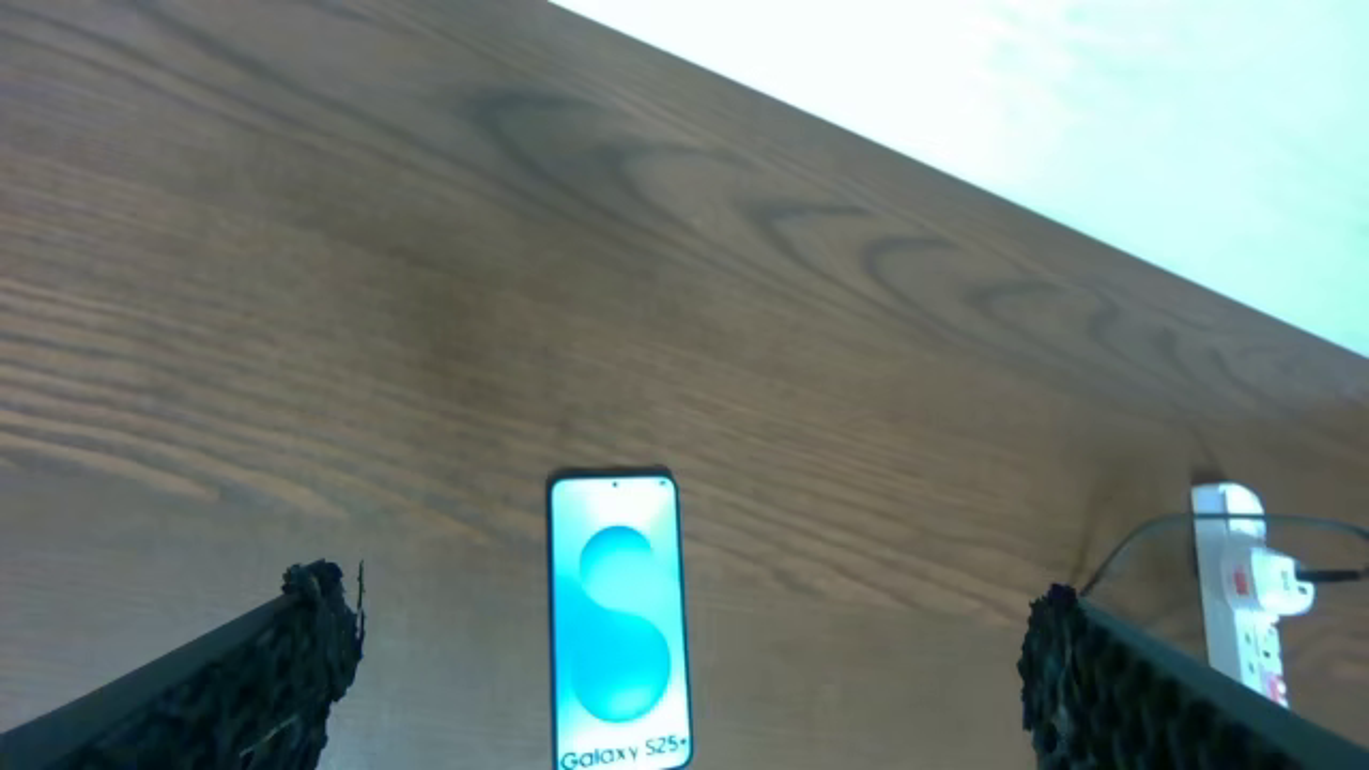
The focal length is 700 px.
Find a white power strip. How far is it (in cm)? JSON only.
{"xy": [1243, 655], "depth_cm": 53.9}
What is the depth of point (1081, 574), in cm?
52.5
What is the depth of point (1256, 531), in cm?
57.2
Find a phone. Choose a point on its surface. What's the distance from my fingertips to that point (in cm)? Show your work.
Where the fingertips would meet: pixel (683, 631), depth ≈ 9.5 cm
Phone: pixel (614, 565), depth ≈ 38.0 cm
Forward = object depth − fingertip depth = 38.0 − 9.5 = 28.5 cm
Right of the fingertips ≈ -4.0 cm
Down from the fingertips ≈ 6.5 cm
Distance = √(forward² + right² + down²) = √(28.5² + (-4.0)² + 6.5²) = 29.5 cm
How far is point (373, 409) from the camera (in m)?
0.358
